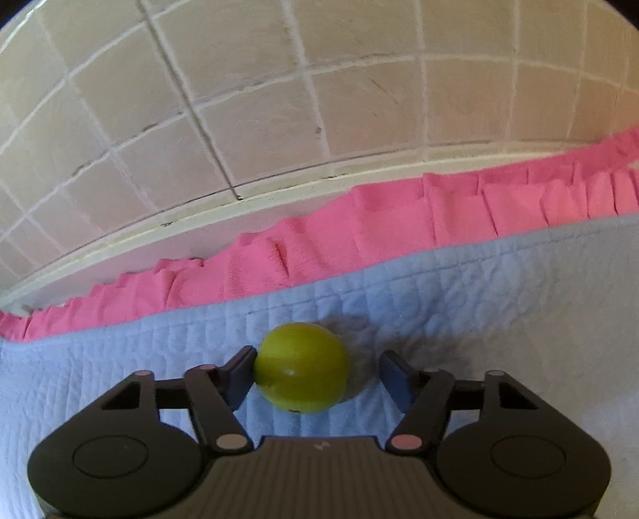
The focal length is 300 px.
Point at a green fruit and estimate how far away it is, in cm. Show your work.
Location: (302, 367)
Endpoints: (254, 360), (349, 374)
Size in the image = sqrt((349 - 254)^2 + (374 - 360)^2) = 96 px
Actual size: about 4.4 cm
Depth = focal length * actual size / size in the image = 300 * 4.4 / 96 = 13.8 cm
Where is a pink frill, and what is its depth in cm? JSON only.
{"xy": [360, 240], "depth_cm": 19.3}
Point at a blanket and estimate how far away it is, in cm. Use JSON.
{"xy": [499, 280], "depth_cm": 15.8}
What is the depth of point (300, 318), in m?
0.174
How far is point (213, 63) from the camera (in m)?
0.133
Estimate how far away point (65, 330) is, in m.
0.213
